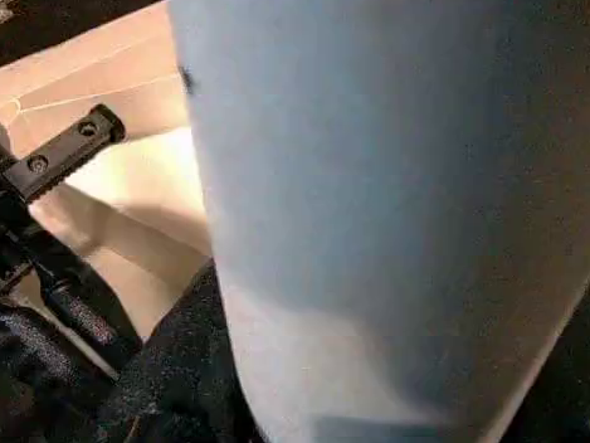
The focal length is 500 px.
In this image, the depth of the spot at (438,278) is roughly 5 cm.
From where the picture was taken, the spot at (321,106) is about 4 cm away.
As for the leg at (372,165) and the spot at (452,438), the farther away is the spot at (452,438).
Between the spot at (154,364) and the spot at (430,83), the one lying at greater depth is the spot at (154,364).
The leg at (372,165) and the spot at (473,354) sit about 3 cm from each other.
